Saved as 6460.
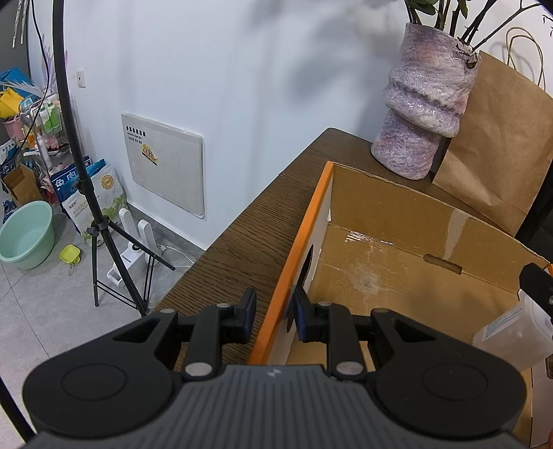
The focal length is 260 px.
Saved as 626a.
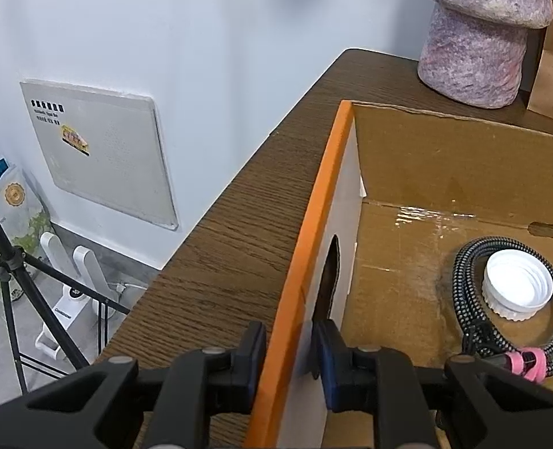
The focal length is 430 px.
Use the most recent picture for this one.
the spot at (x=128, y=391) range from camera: 8.1 centimeters
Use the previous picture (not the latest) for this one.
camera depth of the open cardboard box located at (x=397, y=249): 25.6 centimeters
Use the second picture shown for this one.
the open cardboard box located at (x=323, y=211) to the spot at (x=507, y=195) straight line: 15.3 centimeters
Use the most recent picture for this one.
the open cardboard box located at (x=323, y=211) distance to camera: 16.1 centimeters
